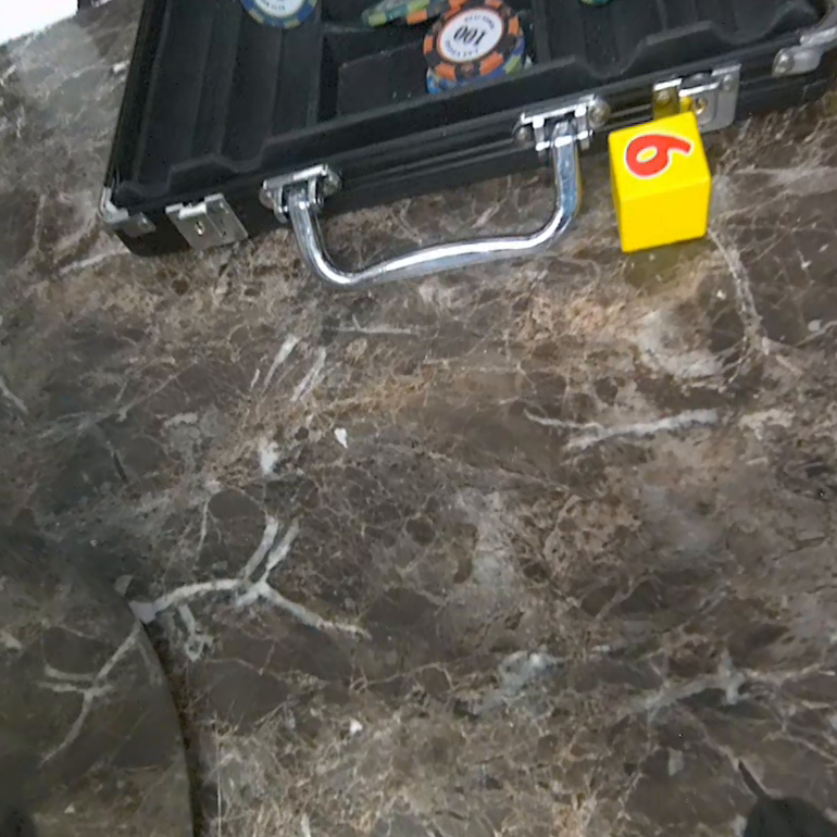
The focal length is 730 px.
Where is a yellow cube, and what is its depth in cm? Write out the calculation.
Location: (659, 154)
Endpoints: (612, 188), (710, 173)
Span in pixels = √((710 − 612)² + (188 − 173)²) = 99 px
True span ≈ 3.0 cm
Depth = focal length × true span ÷ span in pixels = 730 × 3.0 ÷ 99 = 22.1 cm
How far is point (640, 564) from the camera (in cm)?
22.1
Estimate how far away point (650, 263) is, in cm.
25.2
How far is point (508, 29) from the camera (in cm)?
28.0
